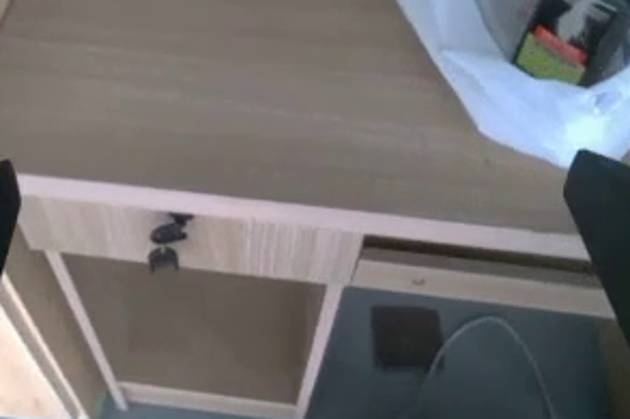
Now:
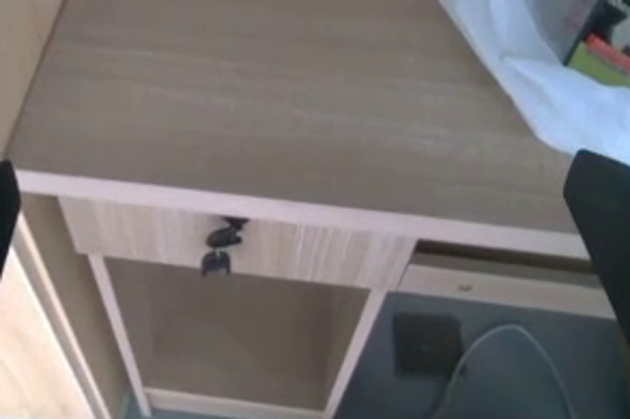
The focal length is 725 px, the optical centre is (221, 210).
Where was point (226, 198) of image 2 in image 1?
[172, 195]
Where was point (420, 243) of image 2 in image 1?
[368, 239]
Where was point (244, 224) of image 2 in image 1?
[188, 220]
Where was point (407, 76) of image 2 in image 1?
[356, 69]
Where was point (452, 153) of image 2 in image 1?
[398, 147]
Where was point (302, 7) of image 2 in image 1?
[253, 0]
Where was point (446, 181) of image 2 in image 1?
[390, 176]
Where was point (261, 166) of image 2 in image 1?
[203, 162]
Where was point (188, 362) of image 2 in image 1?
[162, 356]
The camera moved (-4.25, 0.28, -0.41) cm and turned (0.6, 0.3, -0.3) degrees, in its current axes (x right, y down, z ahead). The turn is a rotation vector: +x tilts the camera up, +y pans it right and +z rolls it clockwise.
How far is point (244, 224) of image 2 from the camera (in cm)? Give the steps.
Same point in image 1: (188, 220)
Lens distortion: small
With the camera's turn undone = (188, 220) rotated by (-0.6, -0.3, 0.3) degrees = (184, 227)
Disparity in x = 184 - 244 = -60 px
Pixels from centre = 184 - 221 = -37 px
Depth = (focal length * move right - pixels from centre * move ahead) / disparity = (725 * (-4.25) - (-37) * (-0.41)) / (-60) = (-3081.25 - 15.17) / (-60) = -3096.42 / (-60) = 51.6 cm
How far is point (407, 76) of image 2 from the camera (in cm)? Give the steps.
Same point in image 1: (356, 69)
Lens distortion: small
With the camera's turn undone = (356, 69) rotated by (-0.6, -0.3, 0.3) degrees = (353, 78)
Disparity in x = 353 - 407 = -54 px
Pixels from centre = 353 - 221 = 132 px
Depth = (focal length * move right - pixels from centre * move ahead) / disparity = (725 * (-4.25) - 132 * (-0.41)) / (-54) = (-3081.25 - (-54.12)) / (-54) = -3027.13 / (-54) = 56.1 cm
